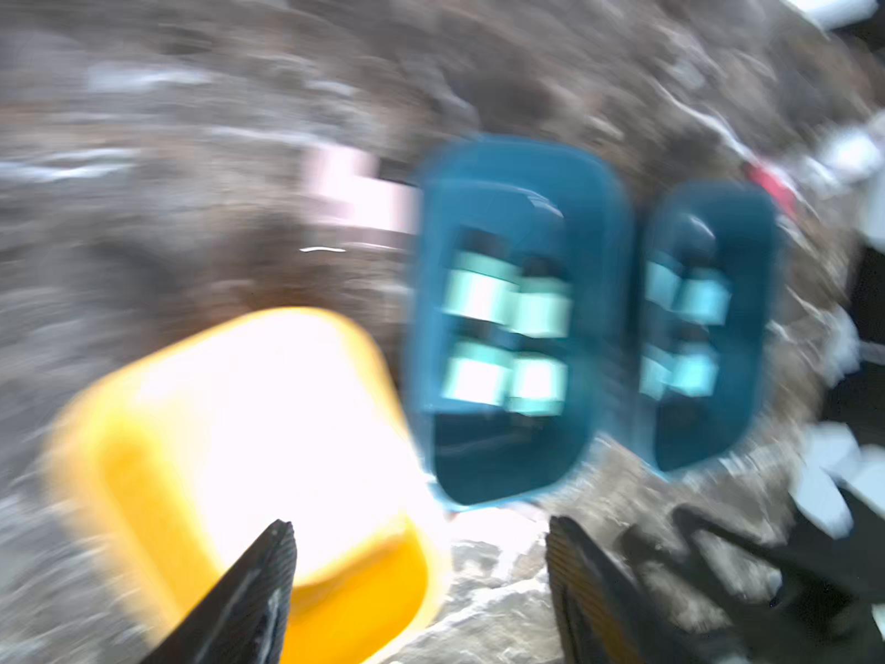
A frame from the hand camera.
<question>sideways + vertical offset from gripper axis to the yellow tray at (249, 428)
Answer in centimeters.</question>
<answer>left: 12.3, down: 9.9</answer>
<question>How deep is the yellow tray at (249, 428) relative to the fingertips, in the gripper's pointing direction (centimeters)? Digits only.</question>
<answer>15.0</answer>
